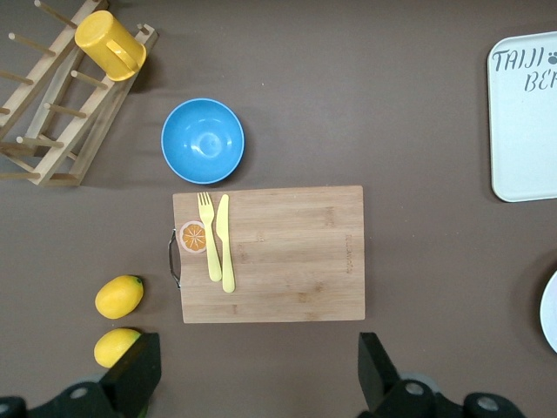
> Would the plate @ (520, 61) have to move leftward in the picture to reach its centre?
yes
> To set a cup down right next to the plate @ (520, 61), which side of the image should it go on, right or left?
right
